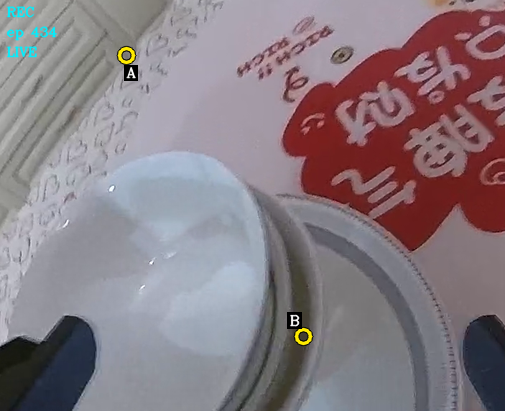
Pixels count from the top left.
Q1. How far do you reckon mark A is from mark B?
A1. about 193.4 centimeters

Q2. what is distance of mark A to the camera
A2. about 183.5 centimeters

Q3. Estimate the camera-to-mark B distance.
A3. about 12.7 centimeters

